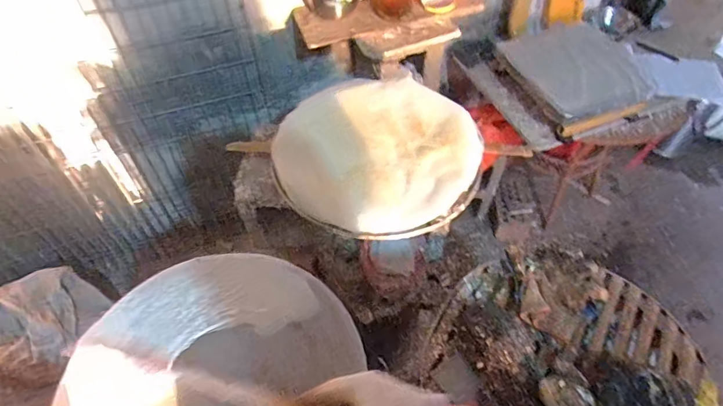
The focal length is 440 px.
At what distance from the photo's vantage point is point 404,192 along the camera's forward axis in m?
0.757

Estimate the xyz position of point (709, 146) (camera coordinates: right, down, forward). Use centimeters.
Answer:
(159.9, -26.0, 203.3)

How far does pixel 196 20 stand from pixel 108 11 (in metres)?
0.203

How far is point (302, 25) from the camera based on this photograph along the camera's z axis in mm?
1173

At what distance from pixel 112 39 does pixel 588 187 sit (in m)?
1.770

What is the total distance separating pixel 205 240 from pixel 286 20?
0.894 m

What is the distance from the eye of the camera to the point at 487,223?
5.687 ft

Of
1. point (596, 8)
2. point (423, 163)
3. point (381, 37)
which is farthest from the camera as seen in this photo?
point (596, 8)

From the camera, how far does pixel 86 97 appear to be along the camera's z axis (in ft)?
3.933

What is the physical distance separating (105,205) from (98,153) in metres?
0.236

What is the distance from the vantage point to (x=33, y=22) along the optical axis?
41.52 inches

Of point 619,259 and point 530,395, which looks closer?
point 530,395

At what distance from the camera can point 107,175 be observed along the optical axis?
1403 mm

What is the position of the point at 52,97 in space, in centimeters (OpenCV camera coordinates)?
(-82.0, -28.0, 117.6)

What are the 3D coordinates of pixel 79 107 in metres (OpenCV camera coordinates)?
(-0.774, -0.262, 1.215)

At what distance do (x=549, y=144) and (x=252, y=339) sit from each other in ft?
3.280

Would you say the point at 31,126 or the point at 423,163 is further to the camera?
the point at 31,126

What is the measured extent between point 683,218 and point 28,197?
2.377 metres

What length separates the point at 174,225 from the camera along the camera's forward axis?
64.50 inches

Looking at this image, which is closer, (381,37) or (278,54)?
(381,37)

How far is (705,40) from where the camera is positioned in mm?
2045

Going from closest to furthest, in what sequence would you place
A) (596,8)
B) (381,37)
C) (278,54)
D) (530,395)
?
1. (530,395)
2. (381,37)
3. (278,54)
4. (596,8)

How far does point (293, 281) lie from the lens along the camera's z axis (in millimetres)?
624
